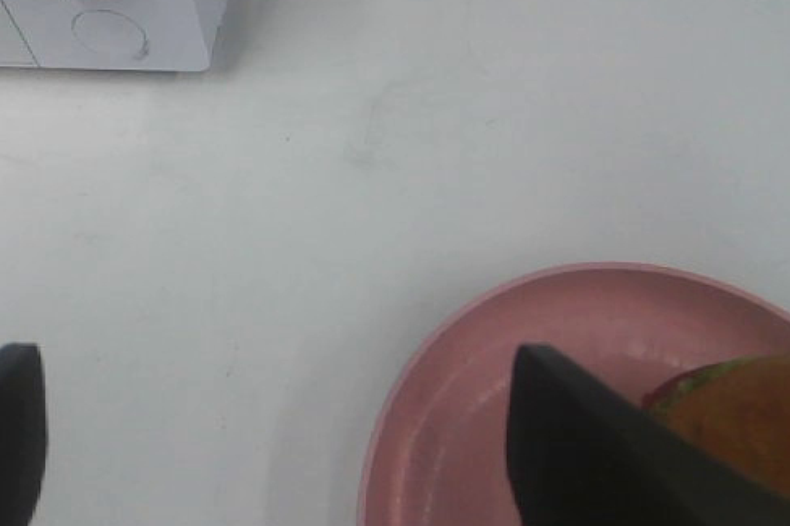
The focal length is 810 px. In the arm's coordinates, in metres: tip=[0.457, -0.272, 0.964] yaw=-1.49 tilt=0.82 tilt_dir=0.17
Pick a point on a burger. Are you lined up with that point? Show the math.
Burger: pixel (742, 405)
Where the gripper would land if lowered vertically: (316, 517)
Offset right in the picture ≈ 0.129 m
Offset up in the picture ≈ 0.025 m
Picture right, in the arm's axes = (cos(yaw), sin(yaw)) = (cos(-1.49), sin(-1.49)) = (0.081, -0.997)
Picture up, in the arm's axes = (-sin(yaw), cos(yaw)) = (0.997, 0.081)
Move = offset right * picture right + offset up * picture up = 0.129 * (0.081, -0.997) + 0.025 * (0.997, 0.081) = (0.035, -0.127) m
Goal = tip + move = (0.457, -0.272) + (0.035, -0.127) = (0.492, -0.399) m
Length of the move = sqrt(0.035^2 + (-0.127)^2) = 0.132 m
Lined up (within 0.02 m)? 0.132 >= 0.02, so no
